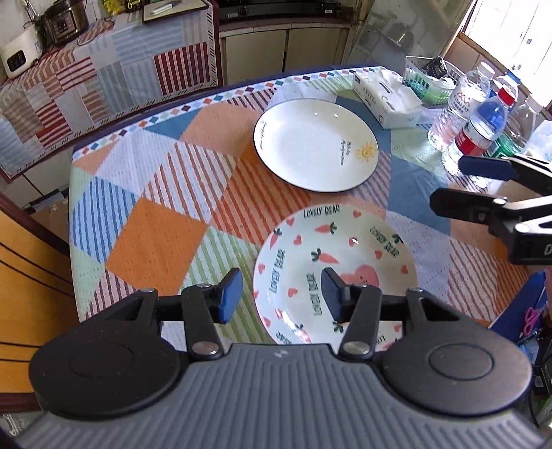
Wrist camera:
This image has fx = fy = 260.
Between the patchwork tablecloth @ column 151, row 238 and the plain white plate @ column 316, row 145, the nearer to the camera turns out to be the patchwork tablecloth.
Width-wise, the plain white plate @ column 316, row 145 comes in at 20.4 cm.
The picture puts the bear plate @ column 345, row 255 at a depth of 31.2 cm.
